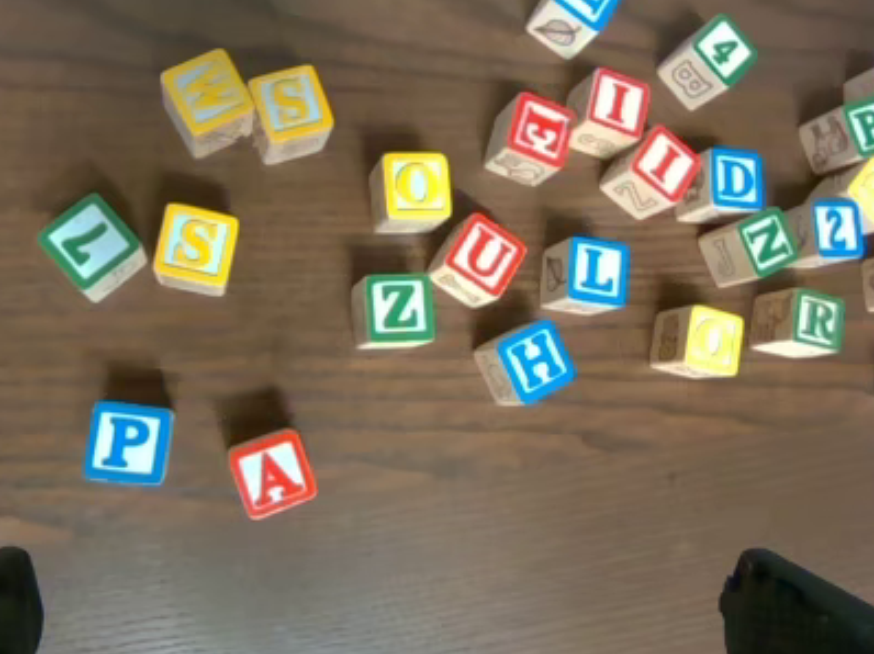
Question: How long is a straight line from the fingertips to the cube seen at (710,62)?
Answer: 359 millimetres in a straight line.

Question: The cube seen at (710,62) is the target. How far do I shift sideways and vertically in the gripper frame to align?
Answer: To line the gripper up with the cube seen at (710,62) in its own frame, it should move 169 millimetres to the right and 40 millimetres up.

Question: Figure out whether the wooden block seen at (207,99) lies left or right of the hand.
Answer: Should be left.

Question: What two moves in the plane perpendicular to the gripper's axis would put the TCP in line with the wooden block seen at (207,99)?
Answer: Shift 71 millimetres to the left and 31 millimetres up.

